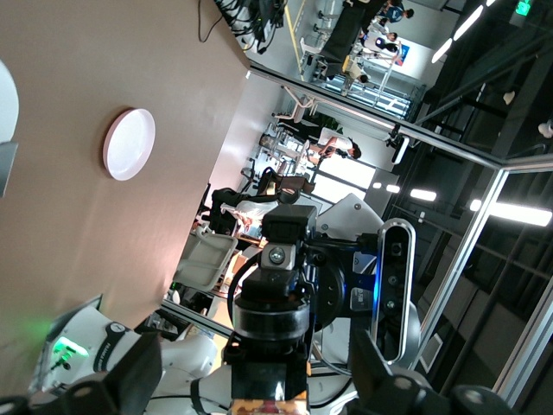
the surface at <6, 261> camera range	62.0 cm
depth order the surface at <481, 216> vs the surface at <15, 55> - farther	the surface at <481, 216>
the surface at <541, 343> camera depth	86.2 cm
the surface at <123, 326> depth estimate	94.0 cm
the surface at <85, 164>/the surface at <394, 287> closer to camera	the surface at <394, 287>
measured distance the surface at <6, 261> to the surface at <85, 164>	23.7 cm
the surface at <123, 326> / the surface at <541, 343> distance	112.4 cm
